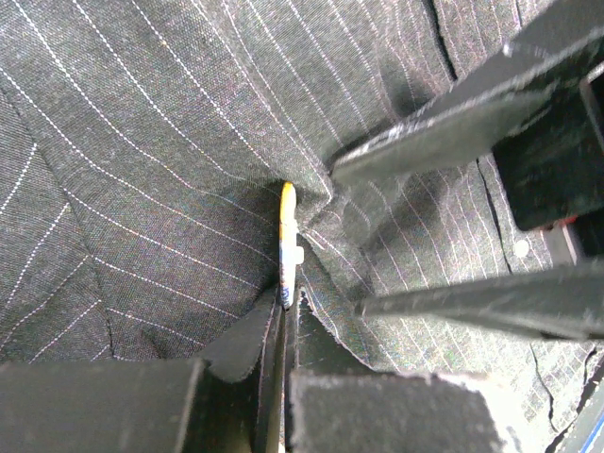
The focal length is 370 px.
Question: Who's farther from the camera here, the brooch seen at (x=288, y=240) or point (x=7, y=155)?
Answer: the brooch seen at (x=288, y=240)

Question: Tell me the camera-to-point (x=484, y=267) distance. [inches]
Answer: around 9 inches

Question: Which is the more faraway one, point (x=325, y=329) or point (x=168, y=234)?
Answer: point (x=168, y=234)

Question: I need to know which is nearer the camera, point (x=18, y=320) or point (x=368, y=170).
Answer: point (x=18, y=320)

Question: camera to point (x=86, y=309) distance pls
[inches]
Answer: around 4 inches

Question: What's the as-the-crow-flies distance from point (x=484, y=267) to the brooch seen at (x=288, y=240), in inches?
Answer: around 6 inches

